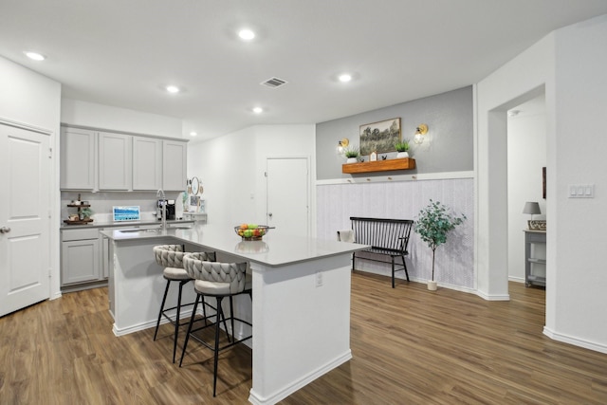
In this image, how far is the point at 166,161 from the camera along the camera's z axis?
5.46 meters

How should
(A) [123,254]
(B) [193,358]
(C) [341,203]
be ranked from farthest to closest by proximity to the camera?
(C) [341,203] > (A) [123,254] > (B) [193,358]

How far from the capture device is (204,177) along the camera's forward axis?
26.2 feet

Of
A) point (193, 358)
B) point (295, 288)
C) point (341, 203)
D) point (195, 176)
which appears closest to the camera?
point (295, 288)

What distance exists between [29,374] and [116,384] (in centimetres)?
72

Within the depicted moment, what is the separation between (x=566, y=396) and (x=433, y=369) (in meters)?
0.78

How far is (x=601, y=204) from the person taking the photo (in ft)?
8.48

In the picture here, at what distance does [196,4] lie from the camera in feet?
7.89

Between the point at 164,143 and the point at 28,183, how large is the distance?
2091 millimetres

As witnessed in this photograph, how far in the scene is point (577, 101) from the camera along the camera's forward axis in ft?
8.84

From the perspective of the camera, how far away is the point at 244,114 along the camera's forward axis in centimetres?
551

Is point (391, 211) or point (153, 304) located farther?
point (391, 211)

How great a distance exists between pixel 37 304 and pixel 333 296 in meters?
3.74

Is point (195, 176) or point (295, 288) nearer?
point (295, 288)

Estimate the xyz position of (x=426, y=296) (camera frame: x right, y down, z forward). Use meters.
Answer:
(1.58, 1.21, 4.05)

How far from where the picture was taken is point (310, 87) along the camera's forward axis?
13.8ft

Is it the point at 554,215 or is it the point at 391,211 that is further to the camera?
the point at 391,211

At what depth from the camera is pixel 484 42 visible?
3.03m

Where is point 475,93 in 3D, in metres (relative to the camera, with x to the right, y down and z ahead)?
(2.23, -1.41, 4.08)

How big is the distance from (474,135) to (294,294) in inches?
133

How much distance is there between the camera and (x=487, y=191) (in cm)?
391

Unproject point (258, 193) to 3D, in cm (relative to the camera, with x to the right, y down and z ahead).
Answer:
(-89, -19, 619)

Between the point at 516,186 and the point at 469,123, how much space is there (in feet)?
5.49
